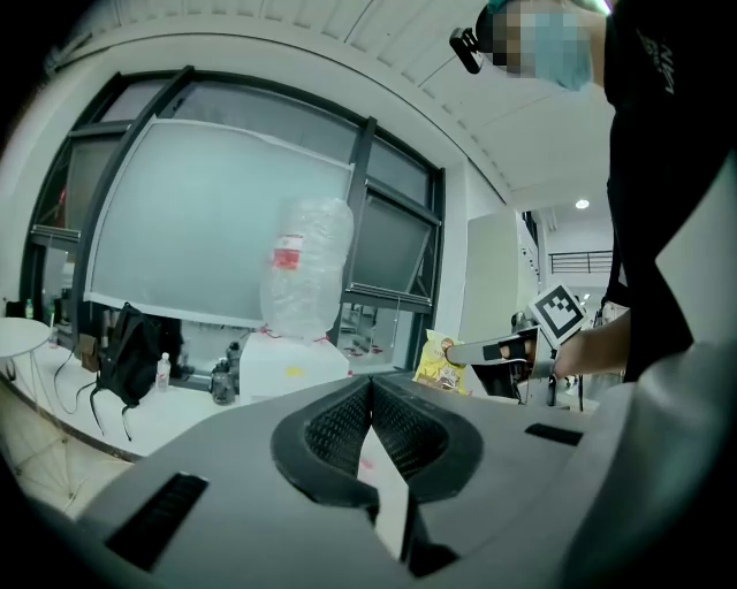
Order the packet at x=435, y=361 and pixel x=485, y=222 by distance to the camera: which is closest? Answer: The packet at x=435, y=361.
Next, the distance between pixel x=485, y=222 and the packet at x=435, y=361. Answer: 59.9 in.
Out of pixel x=404, y=223 and pixel x=510, y=232, which is closer in? Answer: Pixel x=510, y=232.
